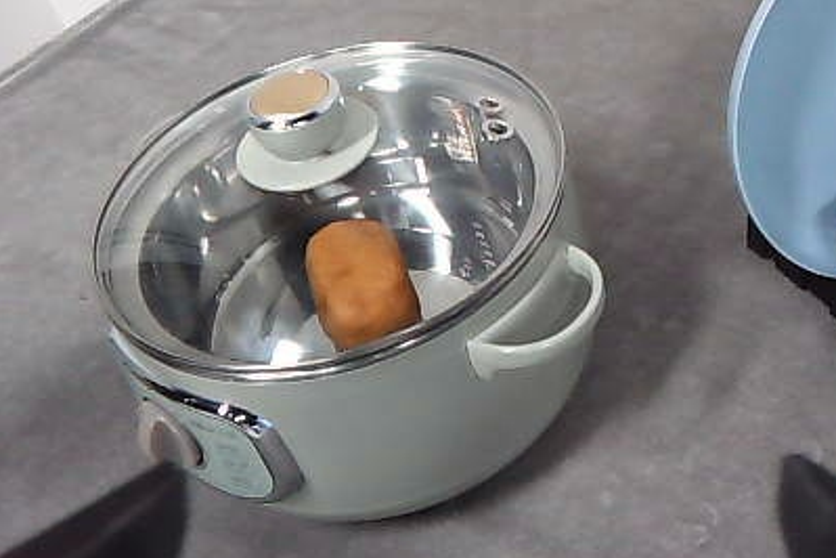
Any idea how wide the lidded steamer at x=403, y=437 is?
It measures about 22.5 cm.
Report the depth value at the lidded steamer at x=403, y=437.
I'd estimate 42.4 cm.
